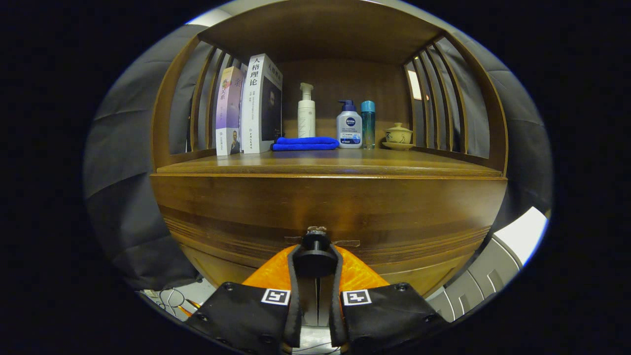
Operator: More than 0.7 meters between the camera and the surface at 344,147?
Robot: no
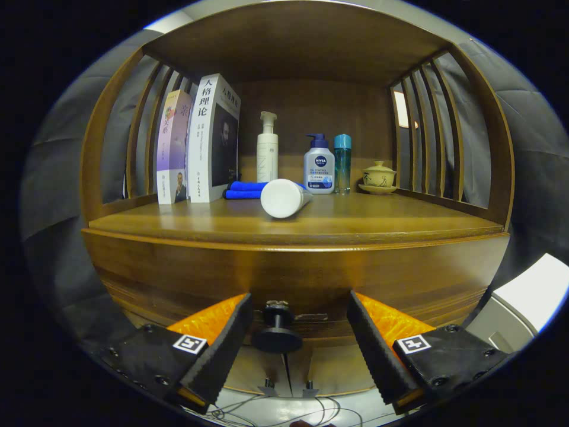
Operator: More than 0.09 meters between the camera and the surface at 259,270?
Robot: yes
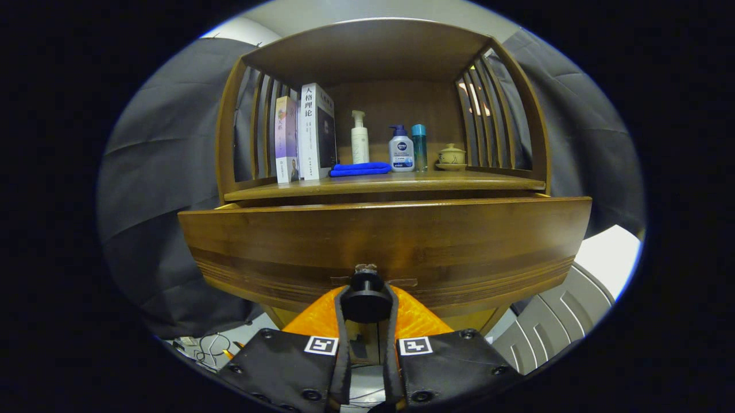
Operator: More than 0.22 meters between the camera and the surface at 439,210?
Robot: no
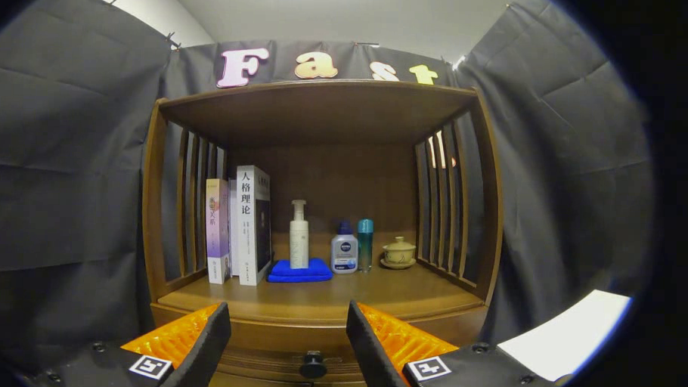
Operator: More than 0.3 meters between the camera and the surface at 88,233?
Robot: yes
